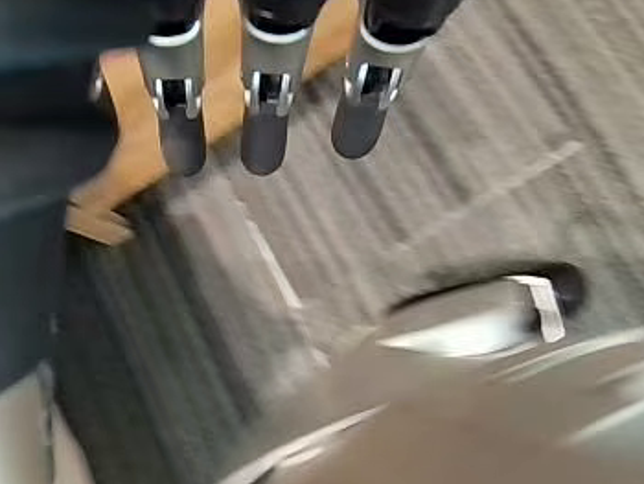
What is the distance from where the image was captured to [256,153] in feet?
0.57

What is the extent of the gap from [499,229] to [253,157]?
1.468 feet

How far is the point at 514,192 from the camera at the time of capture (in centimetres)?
59.6

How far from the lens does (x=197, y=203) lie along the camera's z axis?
0.65m

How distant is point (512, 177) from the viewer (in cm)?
60.0

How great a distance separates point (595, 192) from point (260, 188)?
13.07 inches

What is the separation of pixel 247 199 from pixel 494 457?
1.613ft

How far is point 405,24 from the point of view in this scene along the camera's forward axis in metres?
0.12

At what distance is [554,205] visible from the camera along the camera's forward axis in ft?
1.93

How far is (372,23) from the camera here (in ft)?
0.39

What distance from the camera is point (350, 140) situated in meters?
0.17

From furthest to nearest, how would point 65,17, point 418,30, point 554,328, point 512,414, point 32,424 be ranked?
point 554,328 > point 512,414 > point 418,30 > point 32,424 > point 65,17

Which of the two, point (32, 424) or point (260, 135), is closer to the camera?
point (32, 424)

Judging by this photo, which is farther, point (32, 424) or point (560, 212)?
point (560, 212)

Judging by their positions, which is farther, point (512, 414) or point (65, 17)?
point (512, 414)

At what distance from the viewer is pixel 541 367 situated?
241mm

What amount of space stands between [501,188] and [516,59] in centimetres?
13.5

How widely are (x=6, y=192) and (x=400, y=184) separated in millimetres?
574

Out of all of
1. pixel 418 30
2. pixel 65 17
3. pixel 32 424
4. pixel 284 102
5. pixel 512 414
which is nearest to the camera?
pixel 65 17

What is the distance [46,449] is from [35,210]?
0.132 feet

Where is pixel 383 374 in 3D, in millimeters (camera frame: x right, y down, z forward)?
(28, 62, 262)

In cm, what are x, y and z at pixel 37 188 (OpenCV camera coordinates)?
(-2.9, -0.6, 5.3)

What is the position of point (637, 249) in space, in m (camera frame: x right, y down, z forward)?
(0.285, 0.010, 0.569)
